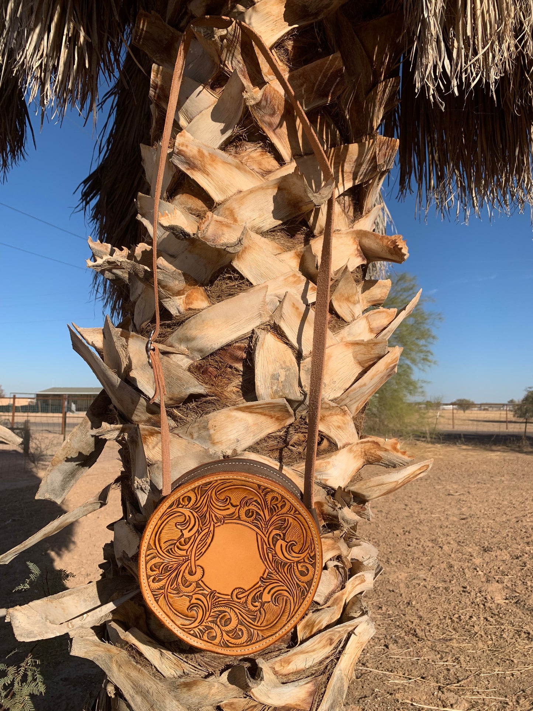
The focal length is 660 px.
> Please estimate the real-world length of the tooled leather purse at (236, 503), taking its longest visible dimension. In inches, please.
26.5 inches.
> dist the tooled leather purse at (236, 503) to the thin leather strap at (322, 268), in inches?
11.7 inches.
